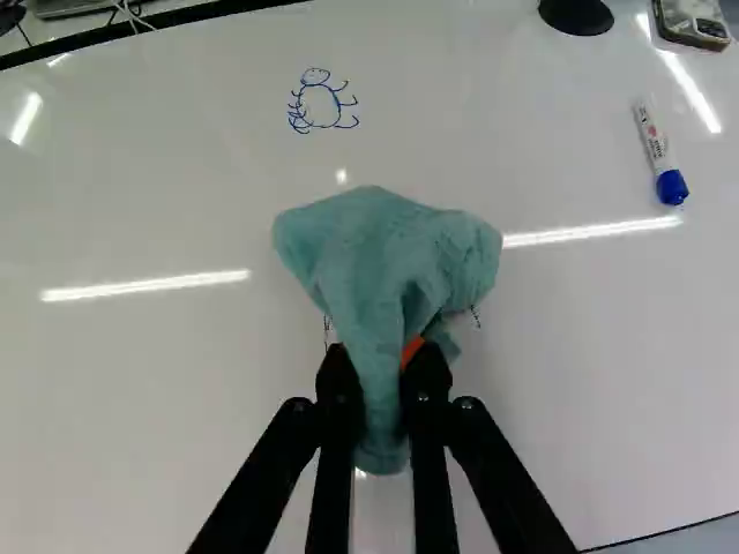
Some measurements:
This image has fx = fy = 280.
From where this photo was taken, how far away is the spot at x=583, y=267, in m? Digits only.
0.224
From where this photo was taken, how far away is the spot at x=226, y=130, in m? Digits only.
0.288
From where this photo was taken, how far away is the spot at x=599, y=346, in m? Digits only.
0.204
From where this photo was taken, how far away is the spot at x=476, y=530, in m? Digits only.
0.175
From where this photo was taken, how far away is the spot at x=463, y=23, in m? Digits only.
0.323
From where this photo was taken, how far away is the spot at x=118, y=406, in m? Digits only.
0.208
